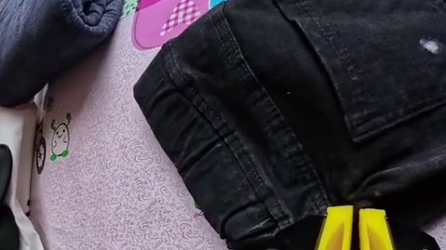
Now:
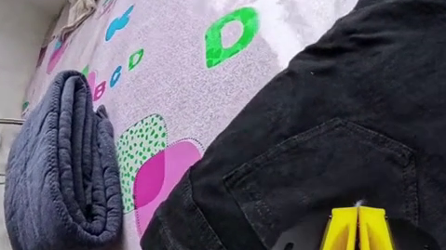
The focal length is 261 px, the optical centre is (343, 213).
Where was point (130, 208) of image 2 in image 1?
[131, 12]
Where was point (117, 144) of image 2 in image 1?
out of view
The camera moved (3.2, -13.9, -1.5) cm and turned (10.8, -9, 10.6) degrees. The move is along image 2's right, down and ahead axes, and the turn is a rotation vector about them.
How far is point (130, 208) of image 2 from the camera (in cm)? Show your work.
Same point in image 1: (131, 12)
Lens distortion: too large to triangulate
Depth by eye ≈ 27.5 cm
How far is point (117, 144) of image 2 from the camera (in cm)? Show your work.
Same point in image 1: out of view, so can't triangulate
Depth by eye ≈ 29.3 cm
